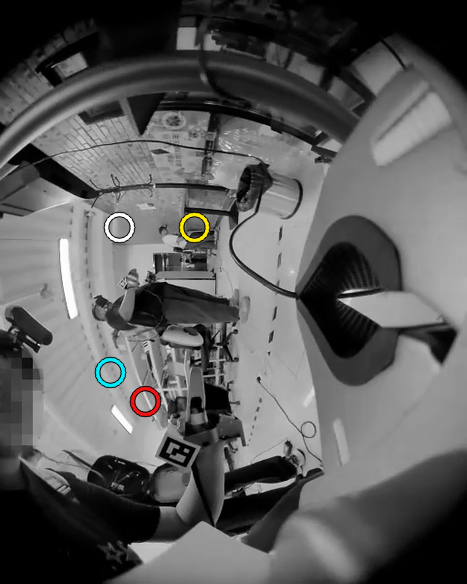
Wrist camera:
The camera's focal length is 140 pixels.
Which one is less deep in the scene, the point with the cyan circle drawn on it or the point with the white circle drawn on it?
The point with the cyan circle drawn on it.
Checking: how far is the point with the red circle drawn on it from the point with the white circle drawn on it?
5.03 m.
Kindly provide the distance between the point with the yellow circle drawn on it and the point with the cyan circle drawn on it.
4.34 m.
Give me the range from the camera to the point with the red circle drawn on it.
3.14 m.
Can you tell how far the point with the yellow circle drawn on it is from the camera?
3.57 m.
